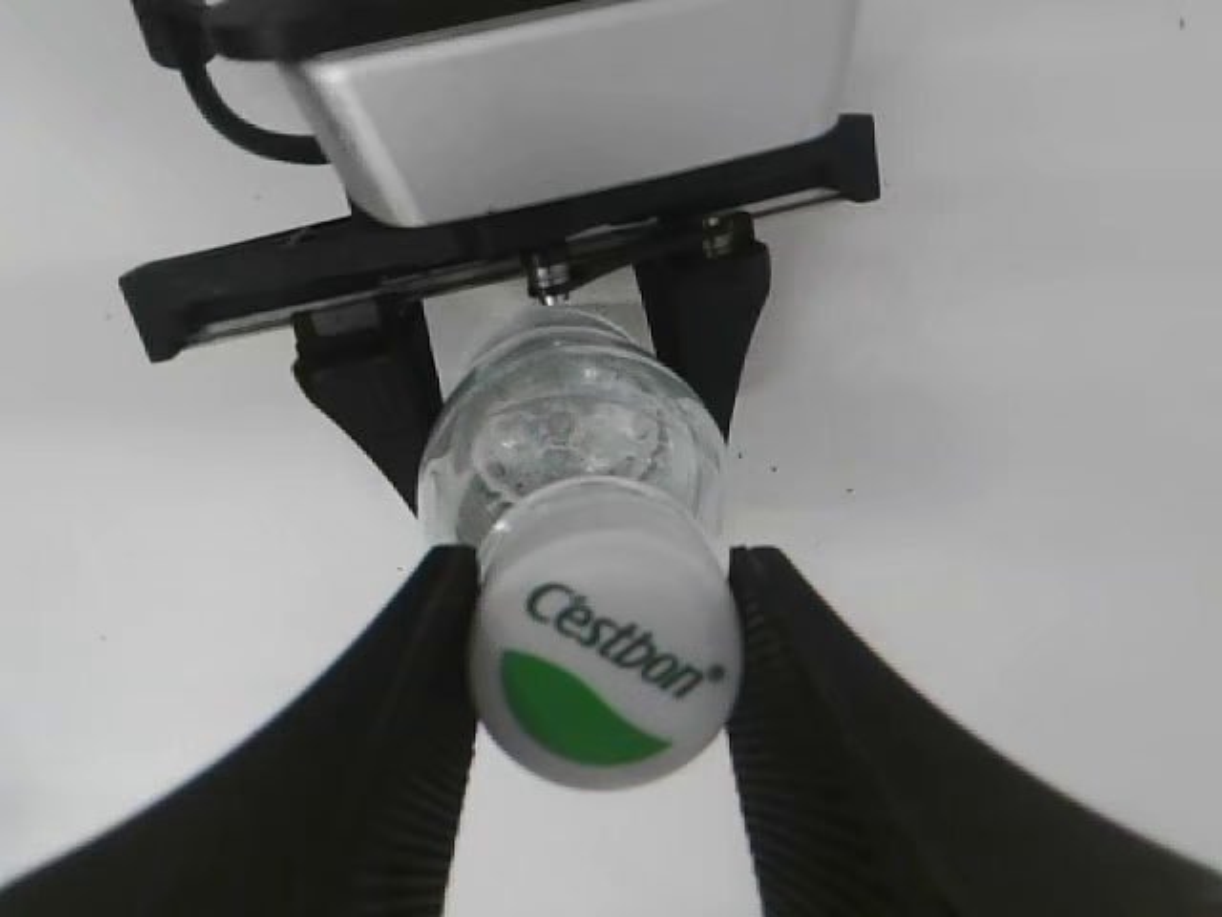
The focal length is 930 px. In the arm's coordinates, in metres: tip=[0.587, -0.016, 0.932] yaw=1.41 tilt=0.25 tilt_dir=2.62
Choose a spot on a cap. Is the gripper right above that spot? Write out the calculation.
Cap: pixel (604, 654)
Spot straight below the gripper: (607, 620)
Gap right in the image ≈ -0.003 m
Gap up in the image ≈ 0.004 m
Image right, in the arm's axes = (cos(yaw), sin(yaw)) = (cos(1.41), sin(1.41)) = (0.160, 0.987)
Image up, in the arm's axes = (-sin(yaw), cos(yaw)) = (-0.987, 0.160)
Move = gap right · image right + gap up · image up = -0.003 · (0.160, 0.987) + 0.004 · (-0.987, 0.160) = (-0.004, -0.002) m
Target = tip + move = (0.587, -0.016) + (-0.004, -0.002) = (0.583, -0.018) m
Length of the move = √((-0.004)² + (-0.002)²) = 0.004 m
Lined up (within 0.02 m)? 0.004 < 0.02, so yes
